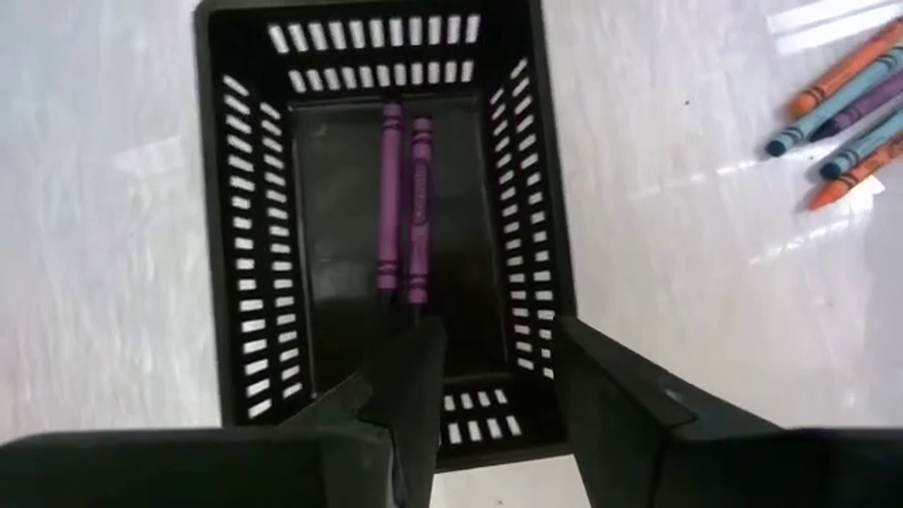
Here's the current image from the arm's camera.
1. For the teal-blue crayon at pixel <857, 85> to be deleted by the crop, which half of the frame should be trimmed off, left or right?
right
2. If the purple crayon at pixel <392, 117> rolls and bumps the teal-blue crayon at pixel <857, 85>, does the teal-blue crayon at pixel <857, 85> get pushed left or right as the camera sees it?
right
